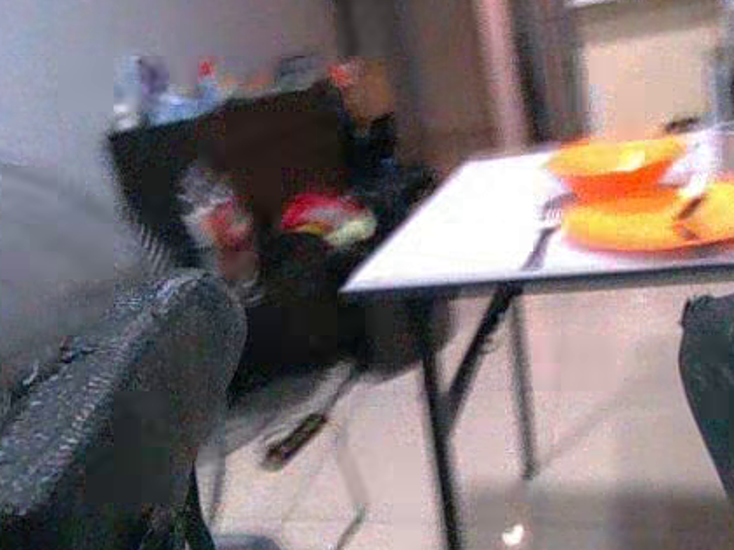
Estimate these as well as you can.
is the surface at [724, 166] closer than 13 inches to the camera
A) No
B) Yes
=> A) No
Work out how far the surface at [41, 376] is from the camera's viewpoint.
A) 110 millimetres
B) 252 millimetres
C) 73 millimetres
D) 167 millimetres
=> C) 73 millimetres
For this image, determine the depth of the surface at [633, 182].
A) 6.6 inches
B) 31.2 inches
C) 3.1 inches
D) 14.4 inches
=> B) 31.2 inches
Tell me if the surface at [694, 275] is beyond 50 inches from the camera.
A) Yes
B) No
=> B) No
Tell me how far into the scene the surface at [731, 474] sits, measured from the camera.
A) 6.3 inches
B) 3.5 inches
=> B) 3.5 inches
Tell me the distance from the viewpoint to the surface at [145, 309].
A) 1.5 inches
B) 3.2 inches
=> B) 3.2 inches
